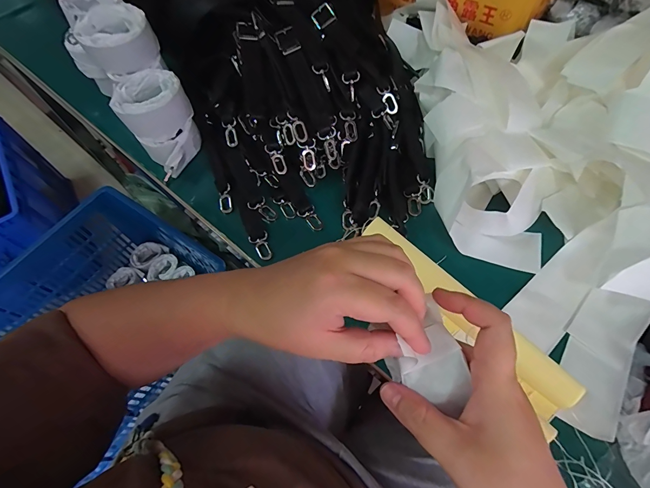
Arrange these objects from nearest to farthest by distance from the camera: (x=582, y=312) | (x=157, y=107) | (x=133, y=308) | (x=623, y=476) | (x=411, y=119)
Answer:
(x=133, y=308) < (x=623, y=476) < (x=582, y=312) < (x=157, y=107) < (x=411, y=119)

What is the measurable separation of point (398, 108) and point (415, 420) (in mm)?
424

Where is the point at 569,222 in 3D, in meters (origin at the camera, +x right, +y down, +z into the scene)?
(0.321, -0.028, 0.435)

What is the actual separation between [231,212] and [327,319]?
0.329 meters

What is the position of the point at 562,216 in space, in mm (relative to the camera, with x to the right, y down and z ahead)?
(313, -37, 436)

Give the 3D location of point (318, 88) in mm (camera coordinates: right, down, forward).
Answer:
(-9, -213, 455)

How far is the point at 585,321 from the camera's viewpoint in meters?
0.382

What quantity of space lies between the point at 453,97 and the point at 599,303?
12.45 inches

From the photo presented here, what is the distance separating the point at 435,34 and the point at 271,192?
0.373m

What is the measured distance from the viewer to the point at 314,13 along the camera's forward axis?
1.787 ft

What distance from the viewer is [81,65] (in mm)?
557

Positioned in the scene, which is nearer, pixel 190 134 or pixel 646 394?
pixel 646 394

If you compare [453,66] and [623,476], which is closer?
[623,476]

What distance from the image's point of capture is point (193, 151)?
52.0 centimetres

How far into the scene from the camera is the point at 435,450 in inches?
7.13

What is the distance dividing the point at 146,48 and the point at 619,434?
75.6 centimetres

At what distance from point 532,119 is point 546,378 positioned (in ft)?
1.072

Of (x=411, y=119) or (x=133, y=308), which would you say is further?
(x=411, y=119)

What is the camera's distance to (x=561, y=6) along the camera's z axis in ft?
1.803

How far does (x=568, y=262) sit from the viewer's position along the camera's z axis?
0.409 metres

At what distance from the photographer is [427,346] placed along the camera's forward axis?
0.206m

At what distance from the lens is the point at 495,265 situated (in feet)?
1.361

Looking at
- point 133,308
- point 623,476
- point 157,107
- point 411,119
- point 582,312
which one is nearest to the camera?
point 133,308
